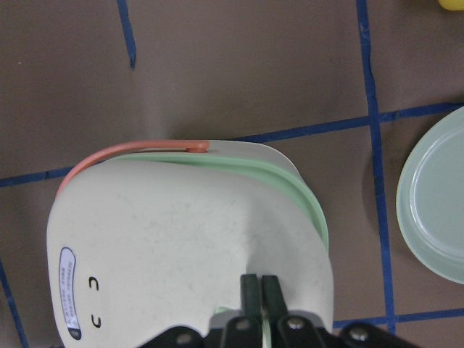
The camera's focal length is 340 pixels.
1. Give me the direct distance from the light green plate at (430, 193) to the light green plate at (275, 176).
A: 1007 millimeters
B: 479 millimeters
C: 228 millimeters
C
